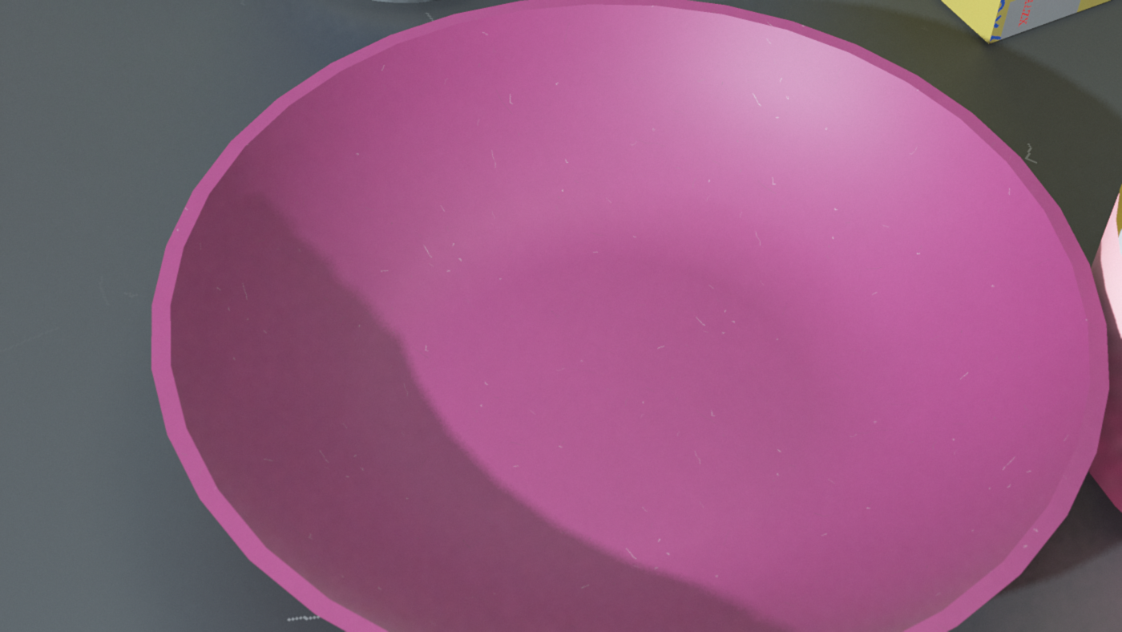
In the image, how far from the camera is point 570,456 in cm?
28.3

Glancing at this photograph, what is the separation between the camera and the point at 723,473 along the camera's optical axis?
0.281 meters

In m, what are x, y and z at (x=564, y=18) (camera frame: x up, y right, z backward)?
(0.059, 0.001, -0.321)

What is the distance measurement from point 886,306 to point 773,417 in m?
0.032

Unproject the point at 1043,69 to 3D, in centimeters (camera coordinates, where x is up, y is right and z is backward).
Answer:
(5.5, 10.7, -36.2)

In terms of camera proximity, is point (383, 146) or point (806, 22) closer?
point (383, 146)

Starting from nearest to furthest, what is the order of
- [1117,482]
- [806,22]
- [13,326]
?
[1117,482] → [13,326] → [806,22]

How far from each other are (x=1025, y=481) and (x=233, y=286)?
13.6 cm

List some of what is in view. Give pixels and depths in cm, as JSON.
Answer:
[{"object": "bowl", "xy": [628, 333], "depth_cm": 30.2}]

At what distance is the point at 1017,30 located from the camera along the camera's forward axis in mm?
368

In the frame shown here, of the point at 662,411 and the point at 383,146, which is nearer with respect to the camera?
the point at 662,411

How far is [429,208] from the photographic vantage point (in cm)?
31.4

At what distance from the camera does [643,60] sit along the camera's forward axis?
32.4 centimetres

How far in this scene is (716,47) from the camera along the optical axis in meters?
0.322

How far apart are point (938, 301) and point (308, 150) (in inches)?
4.68

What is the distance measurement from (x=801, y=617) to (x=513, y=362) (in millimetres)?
75

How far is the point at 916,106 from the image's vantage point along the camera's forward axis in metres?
0.306

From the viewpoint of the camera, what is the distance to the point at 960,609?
9.07 inches
